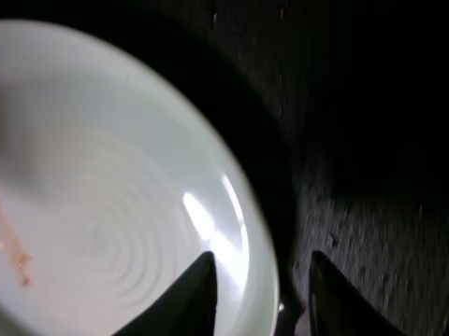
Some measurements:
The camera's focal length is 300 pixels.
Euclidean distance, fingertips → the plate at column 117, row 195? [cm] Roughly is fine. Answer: Approx. 7 centimetres
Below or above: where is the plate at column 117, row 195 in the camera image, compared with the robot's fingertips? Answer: Above
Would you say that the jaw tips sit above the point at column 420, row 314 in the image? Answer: Yes
